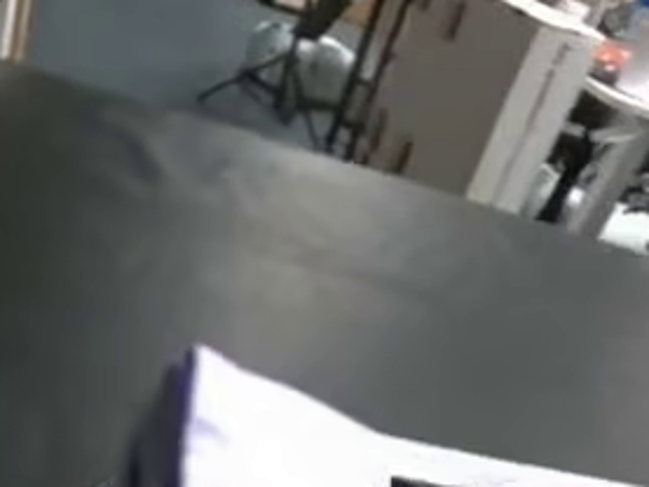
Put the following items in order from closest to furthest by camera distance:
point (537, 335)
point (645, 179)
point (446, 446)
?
point (446, 446) < point (537, 335) < point (645, 179)

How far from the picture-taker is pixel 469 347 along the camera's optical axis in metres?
0.426

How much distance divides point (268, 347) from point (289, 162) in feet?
0.811

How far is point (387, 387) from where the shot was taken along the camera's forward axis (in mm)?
362

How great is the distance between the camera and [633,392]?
1.479 ft

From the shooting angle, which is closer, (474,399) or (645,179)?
(474,399)

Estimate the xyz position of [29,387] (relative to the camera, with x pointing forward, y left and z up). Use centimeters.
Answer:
(27.3, 11.0, -5.3)

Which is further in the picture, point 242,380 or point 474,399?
point 474,399

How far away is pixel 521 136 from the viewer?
4.500 ft

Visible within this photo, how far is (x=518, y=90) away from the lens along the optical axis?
4.379 feet

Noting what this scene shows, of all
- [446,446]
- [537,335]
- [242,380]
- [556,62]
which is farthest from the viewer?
[556,62]

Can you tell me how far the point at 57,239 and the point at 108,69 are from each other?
10.554 ft

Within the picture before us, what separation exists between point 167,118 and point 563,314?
0.309m

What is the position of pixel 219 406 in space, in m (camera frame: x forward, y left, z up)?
(0.279, 0.039, -0.060)

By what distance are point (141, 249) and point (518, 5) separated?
1.187m

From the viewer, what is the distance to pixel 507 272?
540 mm

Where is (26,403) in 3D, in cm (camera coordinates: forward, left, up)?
(26.5, 10.8, -5.8)

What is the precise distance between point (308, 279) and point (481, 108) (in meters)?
1.068

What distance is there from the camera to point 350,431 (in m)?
0.304

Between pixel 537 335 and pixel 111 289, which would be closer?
pixel 111 289

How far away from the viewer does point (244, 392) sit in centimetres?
29.1

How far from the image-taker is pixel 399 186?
62.0 centimetres

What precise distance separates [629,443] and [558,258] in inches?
8.71
